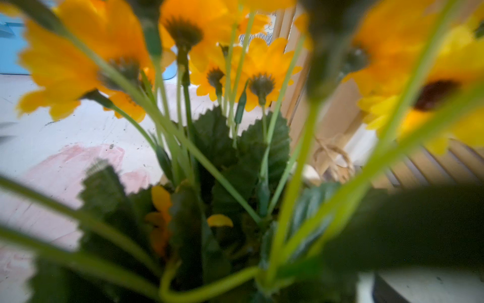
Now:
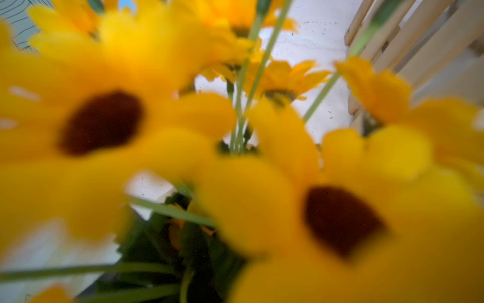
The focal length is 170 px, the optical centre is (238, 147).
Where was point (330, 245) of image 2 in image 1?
moved
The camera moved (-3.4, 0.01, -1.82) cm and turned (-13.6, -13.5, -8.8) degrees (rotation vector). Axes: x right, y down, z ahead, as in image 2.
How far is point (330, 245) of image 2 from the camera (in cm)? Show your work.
Match in image 1: it moved, so can't triangulate
Depth ≈ 5.7 cm
